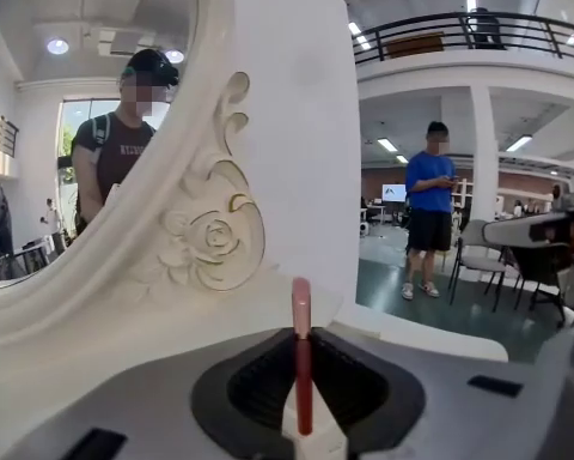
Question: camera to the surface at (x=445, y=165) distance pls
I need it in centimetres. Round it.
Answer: ~118 cm.

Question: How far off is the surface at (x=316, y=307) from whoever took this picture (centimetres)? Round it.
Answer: ~22 cm.

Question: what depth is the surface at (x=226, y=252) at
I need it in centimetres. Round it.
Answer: ~22 cm.

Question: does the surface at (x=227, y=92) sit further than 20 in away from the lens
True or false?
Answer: False.

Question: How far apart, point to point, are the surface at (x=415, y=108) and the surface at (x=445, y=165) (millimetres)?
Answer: ~1884 mm.

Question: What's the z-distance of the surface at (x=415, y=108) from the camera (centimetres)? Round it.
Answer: ~219 cm.

